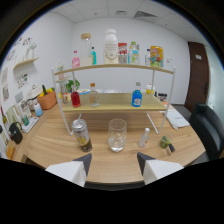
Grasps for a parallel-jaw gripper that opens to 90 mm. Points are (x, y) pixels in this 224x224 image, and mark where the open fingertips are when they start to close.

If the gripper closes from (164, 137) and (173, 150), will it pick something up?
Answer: No

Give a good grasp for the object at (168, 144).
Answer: [[157, 141], [172, 141]]

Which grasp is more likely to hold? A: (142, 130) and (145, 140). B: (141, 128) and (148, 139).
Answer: A

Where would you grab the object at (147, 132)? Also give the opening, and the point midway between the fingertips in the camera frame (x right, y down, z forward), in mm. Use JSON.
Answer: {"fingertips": [[138, 135], [152, 136]], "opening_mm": 60, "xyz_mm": [137, 95, 332]}

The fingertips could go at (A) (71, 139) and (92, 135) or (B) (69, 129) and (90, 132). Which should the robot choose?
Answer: B

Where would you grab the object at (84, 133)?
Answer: [[70, 132], [89, 127]]

